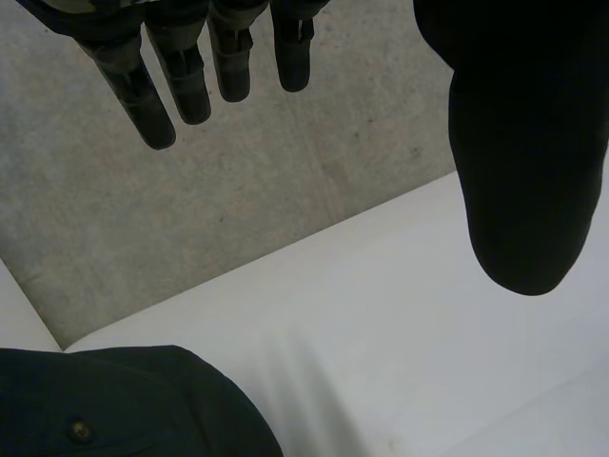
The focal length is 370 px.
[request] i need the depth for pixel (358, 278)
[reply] 499 millimetres
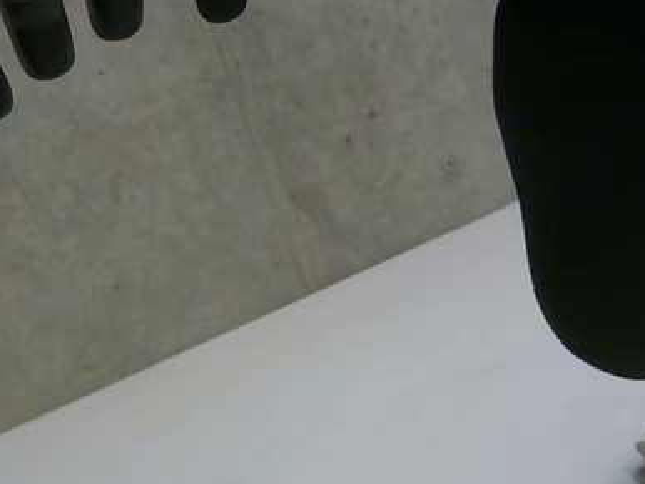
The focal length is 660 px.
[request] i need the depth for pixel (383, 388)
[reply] 507 millimetres
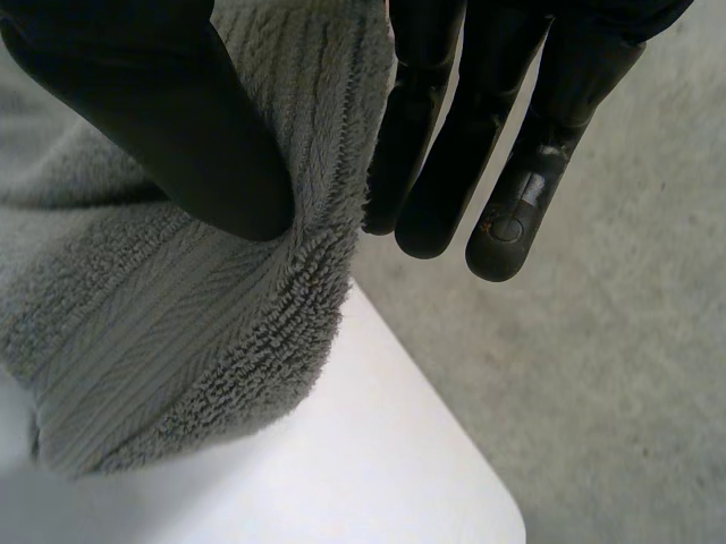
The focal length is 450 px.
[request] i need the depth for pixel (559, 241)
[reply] 652 millimetres
